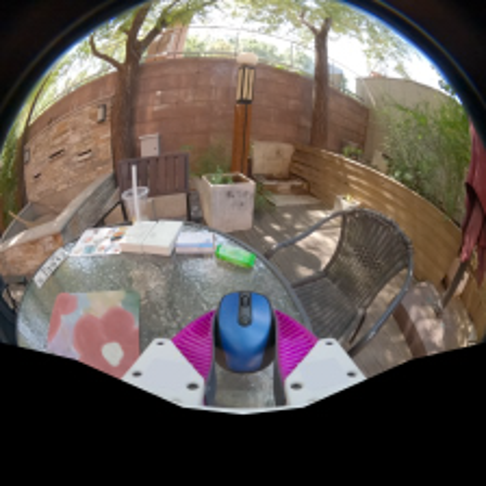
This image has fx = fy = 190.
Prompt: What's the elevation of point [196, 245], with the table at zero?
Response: Its height is 16 mm.

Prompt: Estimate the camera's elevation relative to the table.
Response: It's 290 mm up.

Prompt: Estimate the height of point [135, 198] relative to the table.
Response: Its height is 96 mm.

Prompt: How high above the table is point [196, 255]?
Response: It's 0 mm up.

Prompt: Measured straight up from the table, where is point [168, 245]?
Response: Its height is 24 mm.

